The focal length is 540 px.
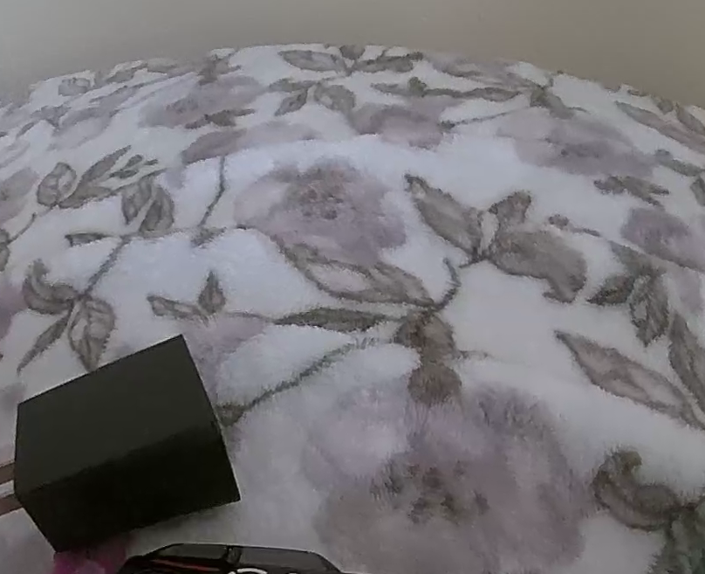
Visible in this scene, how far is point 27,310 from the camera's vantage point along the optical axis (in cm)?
18.6

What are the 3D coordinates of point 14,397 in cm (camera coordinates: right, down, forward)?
(-11.7, 3.3, 15.8)

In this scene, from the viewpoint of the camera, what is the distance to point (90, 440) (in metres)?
0.10

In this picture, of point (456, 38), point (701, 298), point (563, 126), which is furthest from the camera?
point (456, 38)

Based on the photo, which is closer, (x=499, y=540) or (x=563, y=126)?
(x=499, y=540)

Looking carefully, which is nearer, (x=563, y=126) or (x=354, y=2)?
(x=563, y=126)

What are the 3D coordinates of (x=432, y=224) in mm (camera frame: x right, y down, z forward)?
(29, -23, 194)

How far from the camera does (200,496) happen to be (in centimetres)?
11.2

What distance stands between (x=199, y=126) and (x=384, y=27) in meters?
0.16

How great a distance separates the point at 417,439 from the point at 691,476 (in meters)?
0.08

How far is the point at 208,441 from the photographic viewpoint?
0.11 meters

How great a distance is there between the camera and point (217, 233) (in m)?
0.19

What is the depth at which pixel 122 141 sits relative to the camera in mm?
284

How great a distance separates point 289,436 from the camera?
13.8cm

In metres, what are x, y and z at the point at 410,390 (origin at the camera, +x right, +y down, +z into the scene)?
(0.015, 0.026, 0.138)

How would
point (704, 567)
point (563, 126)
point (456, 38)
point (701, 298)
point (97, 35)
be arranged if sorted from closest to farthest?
point (704, 567) → point (701, 298) → point (563, 126) → point (456, 38) → point (97, 35)

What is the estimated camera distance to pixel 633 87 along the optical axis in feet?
0.94

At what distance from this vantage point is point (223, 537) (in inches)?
4.73

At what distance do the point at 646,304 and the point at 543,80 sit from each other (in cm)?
17.7

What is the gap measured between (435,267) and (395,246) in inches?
0.65

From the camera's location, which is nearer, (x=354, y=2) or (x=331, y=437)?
(x=331, y=437)

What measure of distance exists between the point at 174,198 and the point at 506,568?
0.622 ft

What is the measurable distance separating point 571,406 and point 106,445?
114 mm
